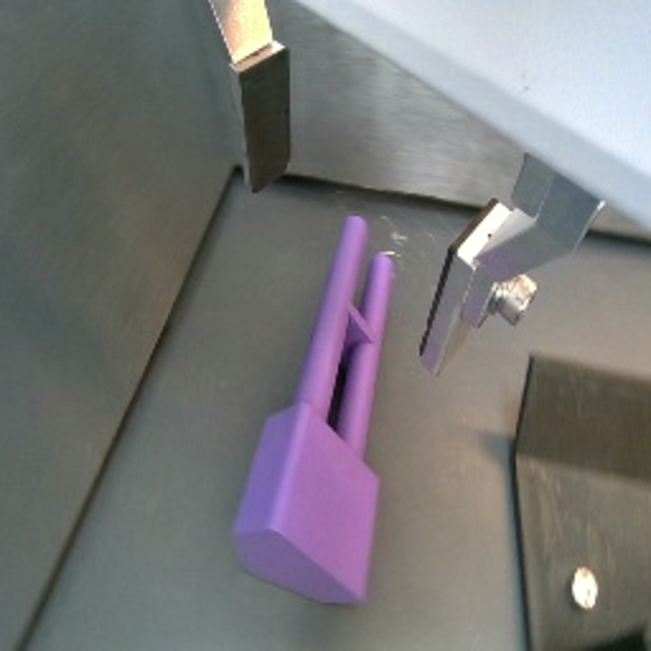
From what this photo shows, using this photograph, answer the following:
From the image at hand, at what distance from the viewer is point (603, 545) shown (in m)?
0.184

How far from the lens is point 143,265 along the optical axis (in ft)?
0.781

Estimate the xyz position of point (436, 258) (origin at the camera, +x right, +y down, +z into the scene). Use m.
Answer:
(0.084, -0.037, 0.282)

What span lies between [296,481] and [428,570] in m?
0.081

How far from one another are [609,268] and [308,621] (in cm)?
26.9

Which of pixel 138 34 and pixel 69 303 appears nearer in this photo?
pixel 69 303

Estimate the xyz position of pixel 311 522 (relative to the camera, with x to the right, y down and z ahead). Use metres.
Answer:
(-0.002, 0.055, 0.149)

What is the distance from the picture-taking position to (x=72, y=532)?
0.185m

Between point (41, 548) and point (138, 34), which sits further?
point (138, 34)

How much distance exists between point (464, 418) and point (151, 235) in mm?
204

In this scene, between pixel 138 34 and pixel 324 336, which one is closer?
pixel 324 336

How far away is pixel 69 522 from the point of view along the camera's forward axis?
0.600 ft

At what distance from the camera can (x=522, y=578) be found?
18.1cm

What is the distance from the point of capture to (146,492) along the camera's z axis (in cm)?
20.0

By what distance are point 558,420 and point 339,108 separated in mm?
217

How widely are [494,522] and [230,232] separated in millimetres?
218

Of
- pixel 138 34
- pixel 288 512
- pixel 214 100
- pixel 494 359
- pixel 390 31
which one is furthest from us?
pixel 214 100

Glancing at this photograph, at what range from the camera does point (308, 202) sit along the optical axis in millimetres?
309

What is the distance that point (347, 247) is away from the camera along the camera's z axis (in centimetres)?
22.6

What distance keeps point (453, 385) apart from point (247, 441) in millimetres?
120

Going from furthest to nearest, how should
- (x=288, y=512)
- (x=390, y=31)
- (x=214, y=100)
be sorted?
(x=214, y=100) → (x=288, y=512) → (x=390, y=31)

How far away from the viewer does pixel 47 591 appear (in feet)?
0.569

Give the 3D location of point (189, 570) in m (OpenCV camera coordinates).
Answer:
(-0.059, 0.084, 0.183)
